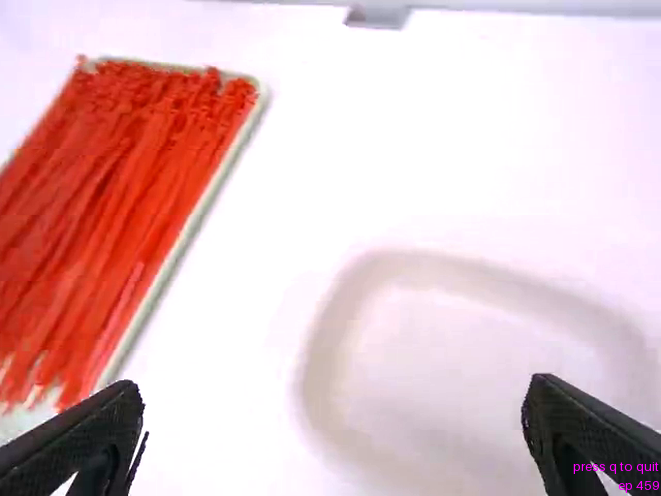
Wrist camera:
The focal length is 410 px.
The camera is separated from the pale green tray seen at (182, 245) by 13.3 inches.
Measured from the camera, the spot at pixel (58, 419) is 2.9 inches away.
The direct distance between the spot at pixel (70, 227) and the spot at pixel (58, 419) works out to 14.0 inches.
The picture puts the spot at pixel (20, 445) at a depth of 2.5 inches.
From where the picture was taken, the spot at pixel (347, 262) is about 11.9 inches away.
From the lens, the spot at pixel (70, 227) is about 14.5 inches away.
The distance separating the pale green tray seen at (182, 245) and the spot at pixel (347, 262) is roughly 5.6 inches.
